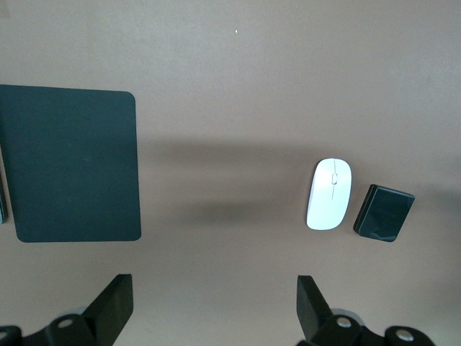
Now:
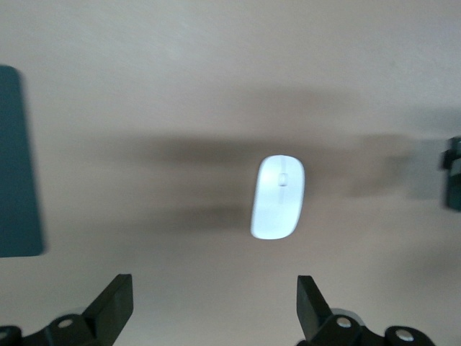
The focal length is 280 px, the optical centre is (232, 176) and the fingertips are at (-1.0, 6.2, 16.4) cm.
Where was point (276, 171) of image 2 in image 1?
[330, 172]
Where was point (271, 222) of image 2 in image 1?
[322, 214]
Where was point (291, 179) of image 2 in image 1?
[341, 178]
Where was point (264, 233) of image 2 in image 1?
[315, 224]
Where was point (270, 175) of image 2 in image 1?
[324, 174]
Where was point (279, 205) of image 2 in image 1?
[330, 200]
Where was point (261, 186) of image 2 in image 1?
[316, 183]
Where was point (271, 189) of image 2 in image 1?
[325, 186]
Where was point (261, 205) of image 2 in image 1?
[314, 200]
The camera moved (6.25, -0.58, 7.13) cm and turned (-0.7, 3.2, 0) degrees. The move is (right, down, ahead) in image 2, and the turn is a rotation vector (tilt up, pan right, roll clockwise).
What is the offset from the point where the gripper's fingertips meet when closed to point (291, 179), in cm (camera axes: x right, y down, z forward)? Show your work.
Match in image 1: (341, 178)
Lens distortion: small
With the camera's turn undone = (341, 178) rotated by (0.7, -3.2, 0) degrees = (323, 175)
Shift in x = 323 - 291 = 32 px
Pixels from centre = 323 - 232 = 91 px
Depth = (focal length * move right - pixels from centre * move ahead) / shift = (280 * 6.25 - 91 * 7.13) / 32 = (1750 - 648.83) / 32 = 1101.17 / 32 = 34.4 cm
Right of the camera = (x - centre x) * depth / focal length = (291 - 232) * 34.4 / 280 = 7.2 cm
Down from the camera = (y - centre y) * depth / focal length = (179 - 176) * 34.4 / 280 = 0.4 cm
Offset = (right, down, depth) - fingertips = (7.2, 0.4, 34.4) - (-1.0, 6.2, 16.4) = (8.2, -5.8, 18.0) cm
Between the fingers? no
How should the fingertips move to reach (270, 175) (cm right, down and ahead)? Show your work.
Match in image 1: (324, 174)
Lens distortion: small
With the camera's turn undone = (324, 174) rotated by (0.7, -3.2, 0) degrees = (307, 171)
Shift in x = 307 - 270 = 37 px
Pixels from centre = 307 - 232 = 75 px
Depth = (focal length * move right - pixels from centre * move ahead) / shift = (280 * 6.25 - 75 * 7.13) / 37 = (1750 - 534.75) / 37 = 1215.25 / 37 = 32.8 cm
Right of the camera = (x - centre x) * depth / focal length = (270 - 232) * 32.8 / 280 = 4.5 cm
Down from the camera = (y - centre y) * depth / focal length = (175 - 176) * 32.8 / 280 = -0.1 cm
Offset = (right, down, depth) - fingertips = (4.5, -0.1, 32.8) - (-1.0, 6.2, 16.4) = (5.5, -6.3, 16.4) cm
Between the fingers? no
